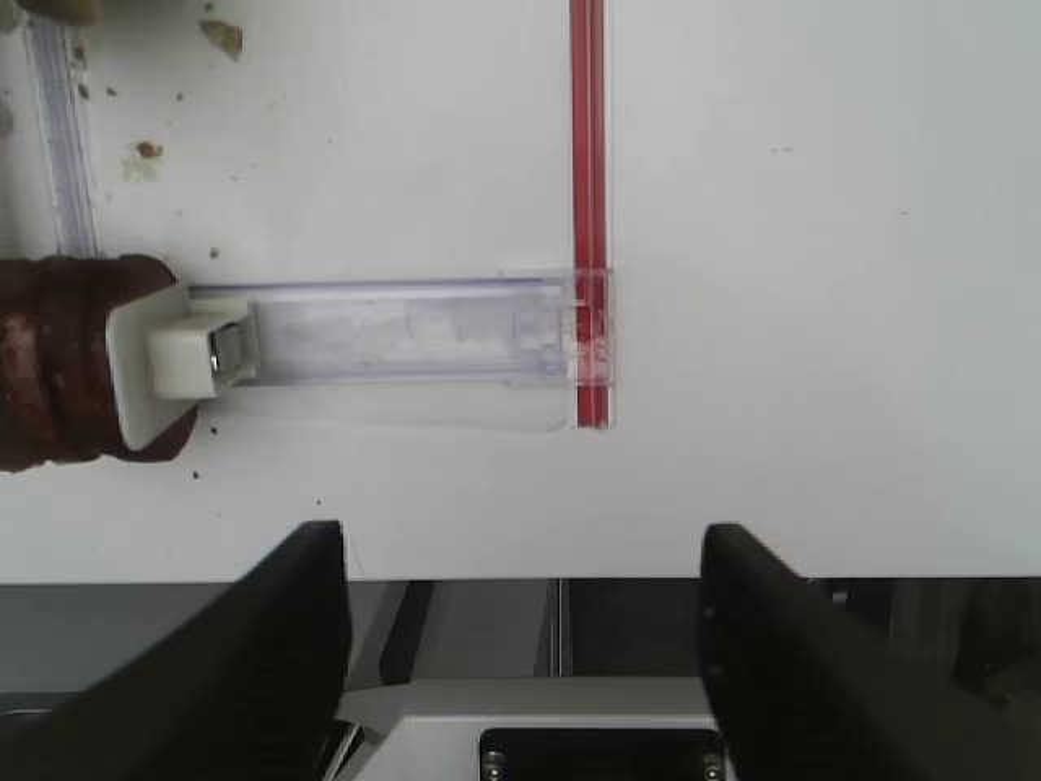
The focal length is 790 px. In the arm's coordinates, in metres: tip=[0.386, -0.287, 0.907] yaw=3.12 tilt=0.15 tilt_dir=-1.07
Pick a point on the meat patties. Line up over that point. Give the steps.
Meat patties: at (51, 357)
Going straight down, the gripper lands at: (553, 355)
Error right in the image ≈ -0.130 m
Error up in the image ≈ 0.010 m
Image right, in the arm's axes = (cos(yaw), sin(yaw)) = (cos(3.12), sin(3.12)) = (-1.000, 0.022)
Image up, in the arm's axes = (-sin(yaw), cos(yaw)) = (-0.022, -1.000)
Move = error right × image right + error up × image up = -0.130 × (-1.000, 0.022) + 0.010 × (-0.022, -1.000) = (0.130, -0.013) m
New position = tip + move = (0.386, -0.287) + (0.130, -0.013) = (0.516, -0.300) m
Length of the move = √(0.130² + (-0.013)²) = 0.131 m
Lined up to begin with (within 0.02 m)? 0.131 ≥ 0.02, so no
